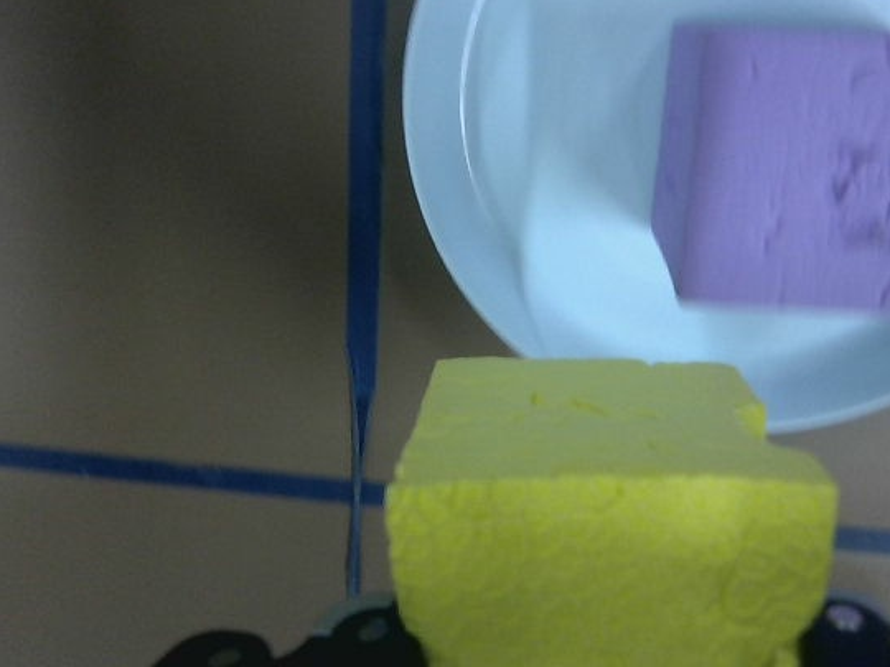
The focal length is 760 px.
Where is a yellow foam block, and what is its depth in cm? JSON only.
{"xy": [610, 519], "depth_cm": 10.5}
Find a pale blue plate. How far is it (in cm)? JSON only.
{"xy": [490, 172], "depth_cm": 23.1}
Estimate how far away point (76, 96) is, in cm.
23.2
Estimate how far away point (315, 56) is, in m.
0.22
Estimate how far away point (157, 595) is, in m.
0.29
